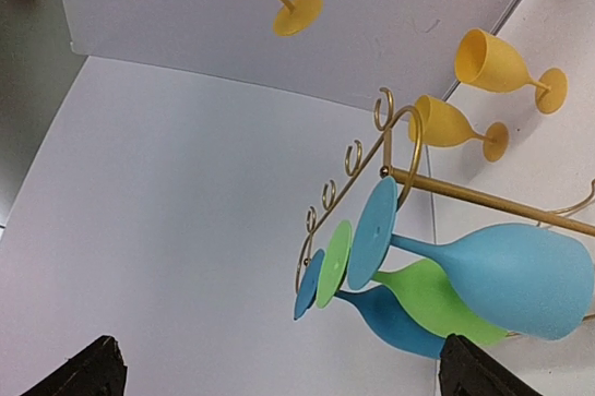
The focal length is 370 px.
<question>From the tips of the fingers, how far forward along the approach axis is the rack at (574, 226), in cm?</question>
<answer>16.1</answer>
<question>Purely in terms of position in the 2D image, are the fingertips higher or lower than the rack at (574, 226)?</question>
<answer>lower</answer>
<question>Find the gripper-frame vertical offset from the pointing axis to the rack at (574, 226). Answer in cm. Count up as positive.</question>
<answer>-7.3</answer>
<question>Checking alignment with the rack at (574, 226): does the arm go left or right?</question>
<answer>right</answer>
